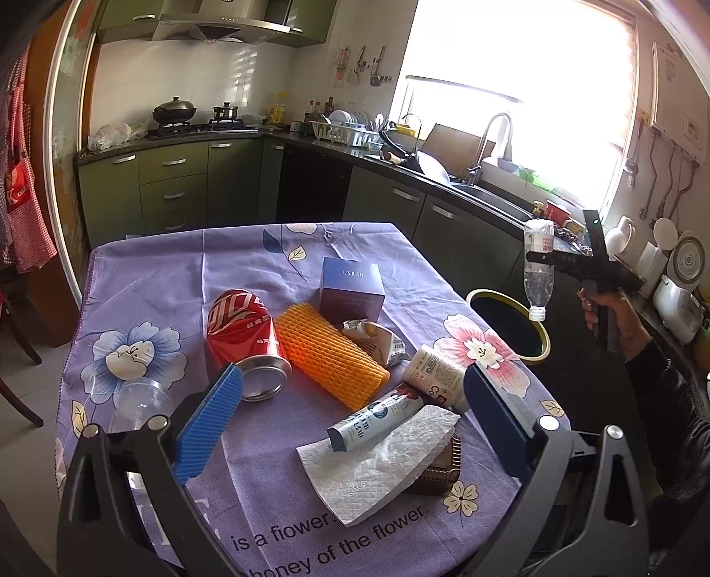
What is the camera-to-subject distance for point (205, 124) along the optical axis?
1.498m

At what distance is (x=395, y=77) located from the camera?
53.47 inches

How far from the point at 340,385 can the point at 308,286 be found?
0.613 ft

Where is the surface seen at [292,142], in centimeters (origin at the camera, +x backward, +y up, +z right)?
(-140.2, 86.7, -35.3)

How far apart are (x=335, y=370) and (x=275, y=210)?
1645 millimetres

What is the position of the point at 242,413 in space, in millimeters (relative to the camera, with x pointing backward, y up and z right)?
(-222, -114, -103)

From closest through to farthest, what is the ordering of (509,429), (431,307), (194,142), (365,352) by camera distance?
(509,429)
(365,352)
(431,307)
(194,142)

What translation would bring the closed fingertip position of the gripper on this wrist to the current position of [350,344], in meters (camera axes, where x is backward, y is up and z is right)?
(-0.159, -0.023, -0.002)

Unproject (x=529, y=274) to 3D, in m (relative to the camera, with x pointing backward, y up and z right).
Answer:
(-0.380, 0.027, 0.289)

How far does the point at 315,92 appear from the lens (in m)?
1.762

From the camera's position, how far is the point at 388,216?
110.6cm

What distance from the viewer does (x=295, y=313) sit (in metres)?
0.311

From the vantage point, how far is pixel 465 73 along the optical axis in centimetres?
112.5

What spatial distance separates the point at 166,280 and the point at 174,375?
0.178m

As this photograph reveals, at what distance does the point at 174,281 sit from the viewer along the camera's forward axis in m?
0.343

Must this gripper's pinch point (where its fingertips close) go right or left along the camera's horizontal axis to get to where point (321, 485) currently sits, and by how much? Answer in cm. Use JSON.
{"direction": "left", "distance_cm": 2.6}

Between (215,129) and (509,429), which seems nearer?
(509,429)

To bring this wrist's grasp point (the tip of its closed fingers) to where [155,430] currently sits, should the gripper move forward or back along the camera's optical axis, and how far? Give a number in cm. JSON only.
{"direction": "back", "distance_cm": 7.1}

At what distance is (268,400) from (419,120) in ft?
5.665

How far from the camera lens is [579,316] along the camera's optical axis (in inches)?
25.77

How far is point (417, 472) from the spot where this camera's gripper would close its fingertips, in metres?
0.128

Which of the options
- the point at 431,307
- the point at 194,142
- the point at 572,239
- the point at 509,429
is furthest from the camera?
the point at 194,142

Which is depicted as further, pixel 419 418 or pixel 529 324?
pixel 529 324

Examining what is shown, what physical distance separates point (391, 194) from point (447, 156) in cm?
53.0

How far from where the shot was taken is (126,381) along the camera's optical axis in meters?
0.204

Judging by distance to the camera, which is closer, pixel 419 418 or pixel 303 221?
pixel 419 418

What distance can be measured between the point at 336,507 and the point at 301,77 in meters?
2.593
